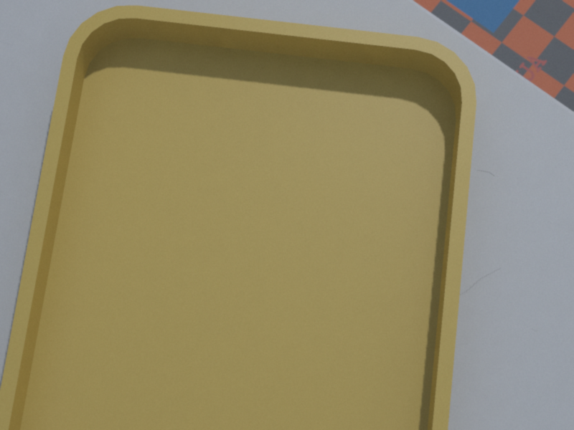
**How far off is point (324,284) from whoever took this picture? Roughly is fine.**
42 cm

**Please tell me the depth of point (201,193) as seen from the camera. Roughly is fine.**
43 cm

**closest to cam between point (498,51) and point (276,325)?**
point (276,325)

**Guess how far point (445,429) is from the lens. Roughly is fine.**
39 cm

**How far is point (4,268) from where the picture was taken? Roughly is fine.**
42 cm

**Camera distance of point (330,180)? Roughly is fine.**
43 cm

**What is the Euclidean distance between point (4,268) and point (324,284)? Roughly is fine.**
10 cm

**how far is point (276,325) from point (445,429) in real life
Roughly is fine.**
6 cm

